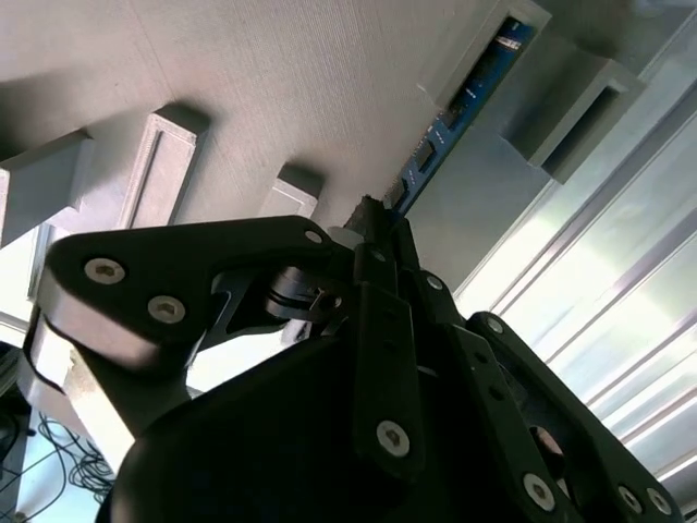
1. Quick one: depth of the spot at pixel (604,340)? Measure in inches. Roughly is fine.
8 in.
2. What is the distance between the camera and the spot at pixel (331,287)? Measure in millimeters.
108 mm.
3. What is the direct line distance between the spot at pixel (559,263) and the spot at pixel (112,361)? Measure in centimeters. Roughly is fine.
17 cm.
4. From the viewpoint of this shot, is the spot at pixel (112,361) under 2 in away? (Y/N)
N.
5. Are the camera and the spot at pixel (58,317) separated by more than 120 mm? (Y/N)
N.
